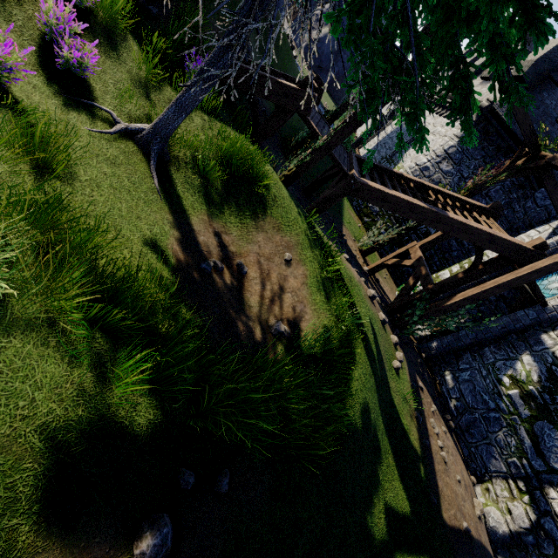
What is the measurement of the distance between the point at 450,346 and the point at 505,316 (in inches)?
85.8

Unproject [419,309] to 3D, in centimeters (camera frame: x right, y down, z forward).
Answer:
(448, 98, 887)

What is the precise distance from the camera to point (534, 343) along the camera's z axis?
375 inches

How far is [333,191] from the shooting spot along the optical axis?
8.38 m

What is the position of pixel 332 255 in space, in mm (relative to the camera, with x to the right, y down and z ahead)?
(1312, -565, 6828)

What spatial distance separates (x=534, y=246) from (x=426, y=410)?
5.83 meters

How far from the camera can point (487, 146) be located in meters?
14.6

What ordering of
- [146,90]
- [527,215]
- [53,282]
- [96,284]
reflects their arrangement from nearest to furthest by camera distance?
[53,282], [96,284], [146,90], [527,215]

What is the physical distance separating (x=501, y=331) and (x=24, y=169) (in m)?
13.4

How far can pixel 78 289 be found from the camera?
2740 millimetres

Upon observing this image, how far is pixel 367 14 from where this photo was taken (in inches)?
61.9

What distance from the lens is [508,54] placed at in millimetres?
2289

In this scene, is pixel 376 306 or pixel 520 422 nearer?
pixel 376 306

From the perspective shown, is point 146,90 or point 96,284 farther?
point 146,90

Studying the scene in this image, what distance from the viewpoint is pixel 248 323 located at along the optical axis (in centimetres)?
445

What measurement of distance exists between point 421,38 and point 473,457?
40.3ft

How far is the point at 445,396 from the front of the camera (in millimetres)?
10391

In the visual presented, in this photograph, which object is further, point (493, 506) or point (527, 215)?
point (527, 215)

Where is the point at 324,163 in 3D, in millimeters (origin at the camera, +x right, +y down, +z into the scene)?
(3053, -7705, 18609)

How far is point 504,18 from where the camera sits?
1669 millimetres

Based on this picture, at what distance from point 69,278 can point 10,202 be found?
1.08 meters

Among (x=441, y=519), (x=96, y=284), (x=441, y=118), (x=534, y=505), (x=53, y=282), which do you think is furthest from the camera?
(x=441, y=118)

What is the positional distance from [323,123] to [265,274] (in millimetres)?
6939
